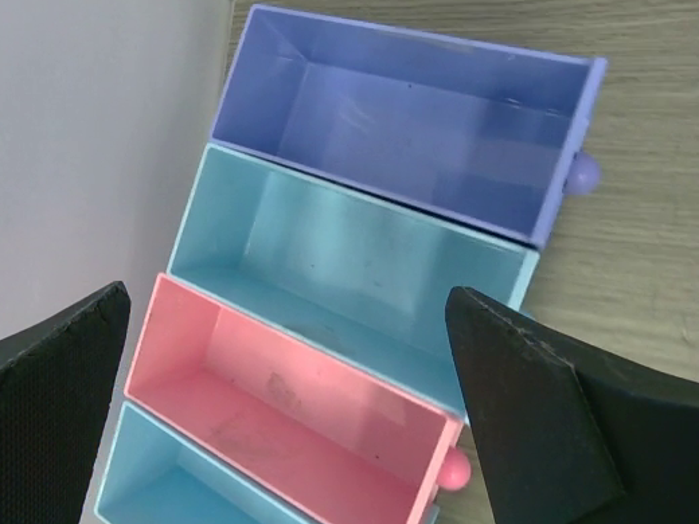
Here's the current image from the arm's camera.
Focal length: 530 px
> Fingertips to the pink tray located at [340, 442]: how far?
19.4 centimeters.
> Relative to the gripper, how far over to the left or right is the purple tray located at [460, 129]?
9.0 centimeters to the right.
> If the end effector travels 10 centimeters straight along where it's pointed, does it stop short of the purple tray located at [460, 129]?
Yep.
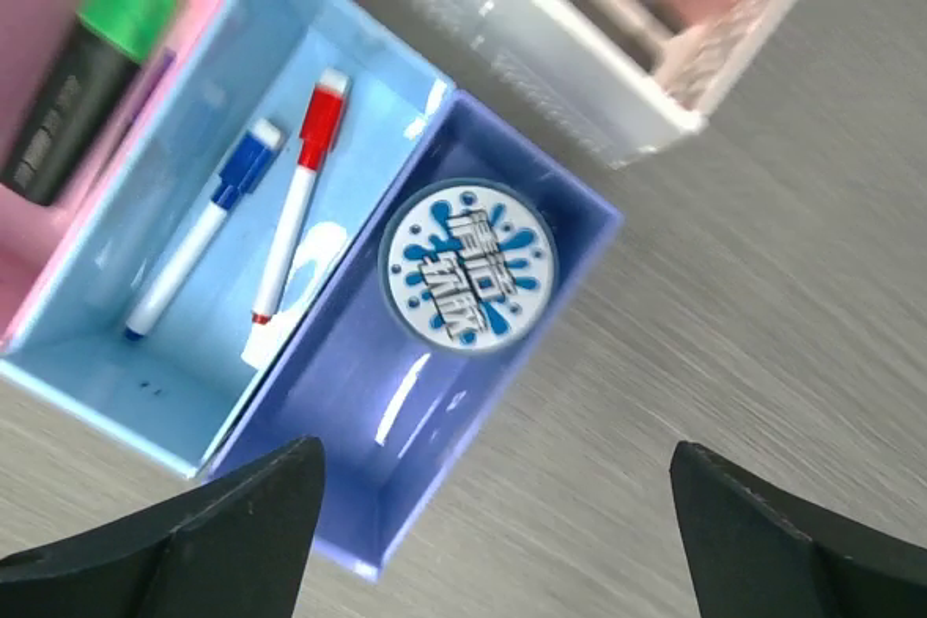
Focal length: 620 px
> Fingertips to the red cap located at [323, 114]: how far?
18.1 centimeters.
> Relative to the gripper, how far over to the left or right is the pink tray located at [36, 235]?
19.9 centimeters to the left.
> If the end effector travels 20 centimeters straight along where it's pointed, does it stop short of the purple tray located at [397, 404]?
Nope.
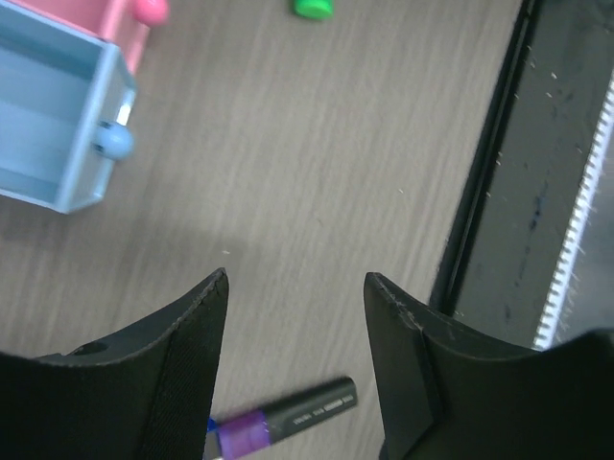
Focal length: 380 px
> Fingertips to the blue tray located at [67, 81]: how far?
18.0 centimeters.
> Relative to the gripper, how far over to the left or right is the pink tray located at [109, 19]?
7.9 centimeters to the left.
> If the end effector travels 5 centimeters straight along where it's pointed, does it stop short of the pink tray located at [109, 19]?
Yep.
